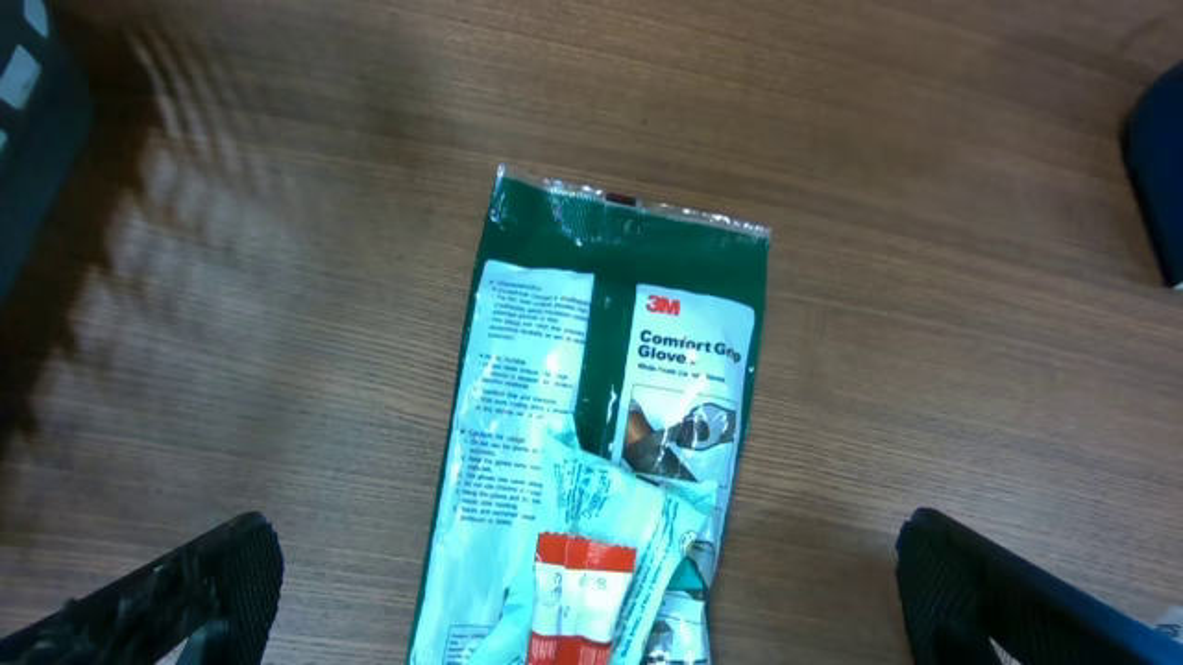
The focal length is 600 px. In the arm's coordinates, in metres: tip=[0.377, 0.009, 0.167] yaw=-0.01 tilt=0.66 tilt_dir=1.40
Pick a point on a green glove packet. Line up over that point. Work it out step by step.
Green glove packet: at (620, 386)
Spot straight below the gripper: (544, 490)
Offset right in the image: about 0.034 m
Offset up in the image: about 0.043 m
Image right, in the arm's axes = (cos(yaw), sin(yaw)) = (cos(-0.01), sin(-0.01)) = (1.000, -0.010)
Image up, in the arm's axes = (-sin(yaw), cos(yaw)) = (0.010, 1.000)
Move = offset right * image right + offset up * image up = 0.034 * (1.000, -0.010) + 0.043 * (0.010, 1.000) = (0.034, 0.043) m
New position = tip + move = (0.377, 0.009) + (0.034, 0.043) = (0.411, 0.052) m
Distance to move = sqrt(0.034^2 + 0.043^2) = 0.055 m
Lined up already (within 0.02 m)? 0.055 >= 0.02, so no
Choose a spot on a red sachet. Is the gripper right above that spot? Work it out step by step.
Red sachet: at (583, 592)
Spot straight below the gripper: (544, 490)
Offset right in the image: about 0.012 m
Offset up in the image: about -0.031 m
Image right, in the arm's axes = (cos(yaw), sin(yaw)) = (cos(-0.01), sin(-0.01)) = (1.000, -0.010)
Image up, in the arm's axes = (-sin(yaw), cos(yaw)) = (0.010, 1.000)
Move = offset right * image right + offset up * image up = 0.012 * (1.000, -0.010) + (-0.031) * (0.010, 1.000) = (0.012, -0.031) m
New position = tip + move = (0.377, 0.009) + (0.012, -0.031) = (0.389, -0.022) m
Distance to move = sqrt(0.012^2 + (-0.031)^2) = 0.033 m
Lined up (within 0.02 m)? 0.033 >= 0.02, so no
